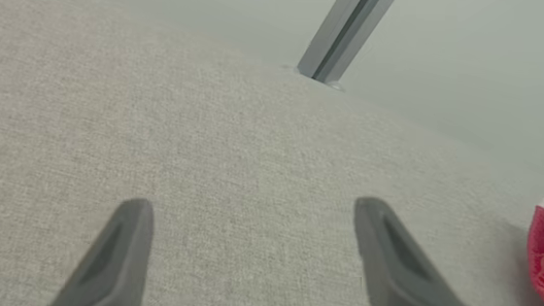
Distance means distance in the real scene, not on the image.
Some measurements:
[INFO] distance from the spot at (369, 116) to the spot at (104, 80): 20.6 cm.
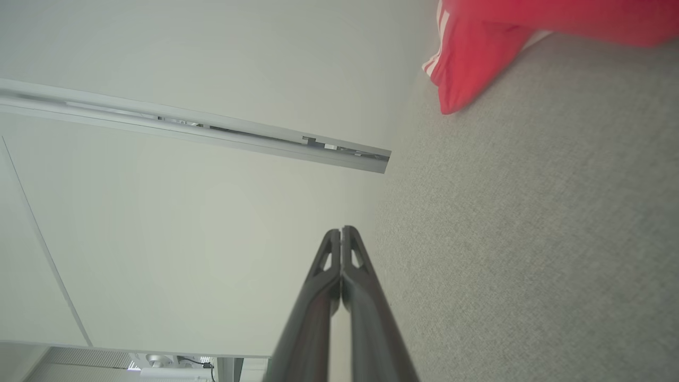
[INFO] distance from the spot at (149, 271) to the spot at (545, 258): 86.3 cm.
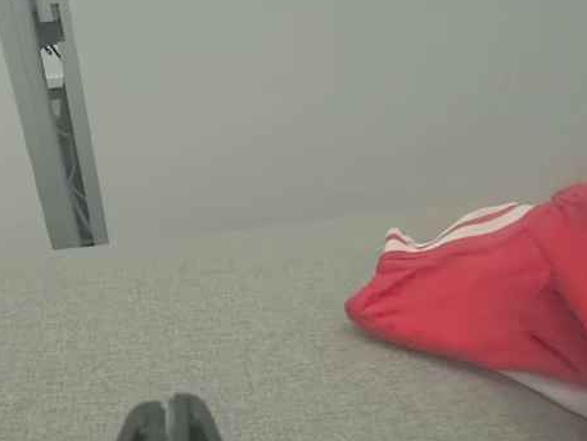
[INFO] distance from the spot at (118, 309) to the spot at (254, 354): 8.8 cm.
